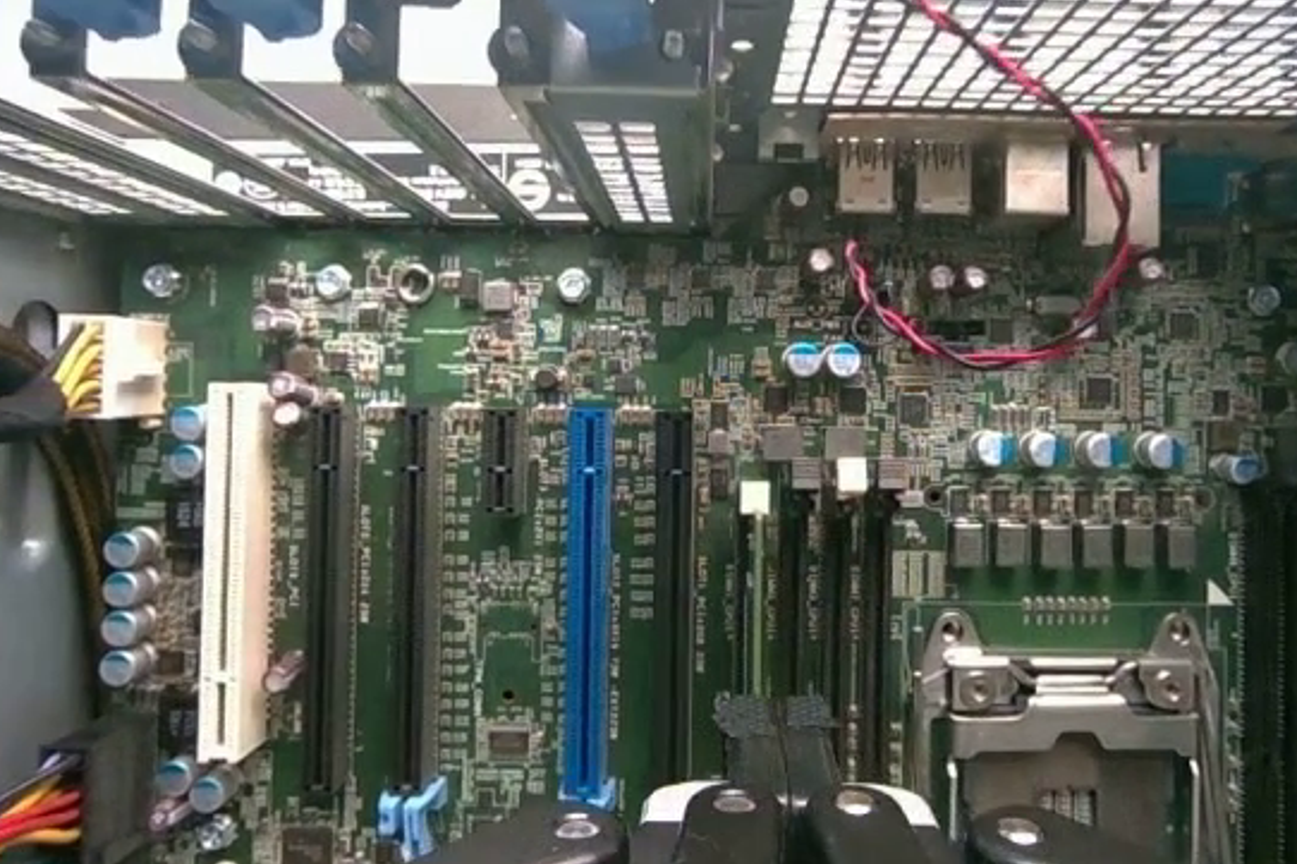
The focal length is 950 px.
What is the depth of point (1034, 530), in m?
0.232
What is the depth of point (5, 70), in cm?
12.8
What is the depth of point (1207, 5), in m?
0.144
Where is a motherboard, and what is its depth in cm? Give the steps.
Location: (556, 496)
Edge pixels: (132, 554), (1244, 514)
Size in pixels = sqrt((1244 - 132)**2 + (554 - 514)**2) = 1113 px
True size ~ 27.2 cm
Distance from the camera = focal length * true size / size in pixels = 950 * 27.2 / 1113 = 23.2 cm
